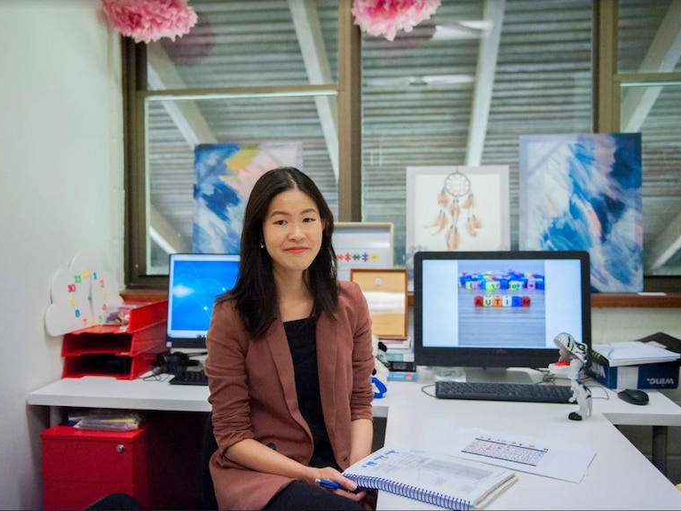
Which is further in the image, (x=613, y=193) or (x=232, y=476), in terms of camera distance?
(x=613, y=193)

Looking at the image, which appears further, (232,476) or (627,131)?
(627,131)

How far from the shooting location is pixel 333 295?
148 centimetres

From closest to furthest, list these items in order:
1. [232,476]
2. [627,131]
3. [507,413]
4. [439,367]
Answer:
[232,476] < [507,413] < [439,367] < [627,131]

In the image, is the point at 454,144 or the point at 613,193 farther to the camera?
the point at 454,144

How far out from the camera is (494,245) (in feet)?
7.56

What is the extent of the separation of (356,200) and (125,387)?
1286mm

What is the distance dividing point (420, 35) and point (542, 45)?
0.61 metres

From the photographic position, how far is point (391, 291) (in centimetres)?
218

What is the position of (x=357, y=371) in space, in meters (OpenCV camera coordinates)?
(0.05, 0.34, 1.50)

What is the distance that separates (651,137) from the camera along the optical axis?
7.72 ft

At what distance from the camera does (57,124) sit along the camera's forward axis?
6.60ft

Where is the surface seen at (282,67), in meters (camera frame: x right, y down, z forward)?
(-0.30, -0.96, 2.66)

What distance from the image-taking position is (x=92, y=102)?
2.28m

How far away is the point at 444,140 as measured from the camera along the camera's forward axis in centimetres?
270

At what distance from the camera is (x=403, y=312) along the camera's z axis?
2149 mm

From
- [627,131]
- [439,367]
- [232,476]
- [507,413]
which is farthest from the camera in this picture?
[627,131]

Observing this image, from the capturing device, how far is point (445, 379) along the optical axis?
1.86 meters

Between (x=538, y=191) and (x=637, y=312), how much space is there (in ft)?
2.15

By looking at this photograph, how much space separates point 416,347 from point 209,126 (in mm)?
1577

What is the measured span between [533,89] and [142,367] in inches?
88.0

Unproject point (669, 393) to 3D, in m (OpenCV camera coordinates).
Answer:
(1.31, 0.55, 2.06)

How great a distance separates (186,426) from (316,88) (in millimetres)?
1662
